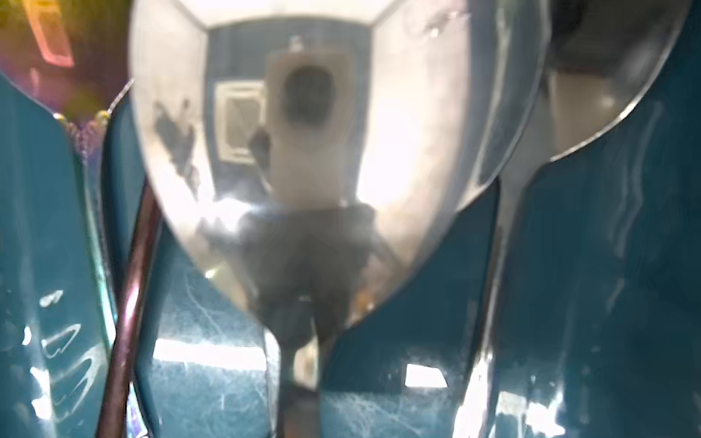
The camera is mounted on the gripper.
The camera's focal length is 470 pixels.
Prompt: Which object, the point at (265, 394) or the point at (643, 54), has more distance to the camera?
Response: The point at (265, 394).

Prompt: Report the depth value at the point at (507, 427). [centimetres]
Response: Approximately 11.4 centimetres.

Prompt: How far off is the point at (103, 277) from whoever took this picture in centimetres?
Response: Approximately 10.7 centimetres.

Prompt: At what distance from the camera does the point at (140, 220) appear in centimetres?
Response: Approximately 10.2 centimetres.

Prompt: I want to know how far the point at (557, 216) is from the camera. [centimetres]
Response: Approximately 10.3 centimetres.

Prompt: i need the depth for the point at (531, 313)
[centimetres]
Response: Approximately 10.8 centimetres.

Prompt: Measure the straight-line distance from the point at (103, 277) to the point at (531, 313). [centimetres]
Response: Approximately 9.8 centimetres.

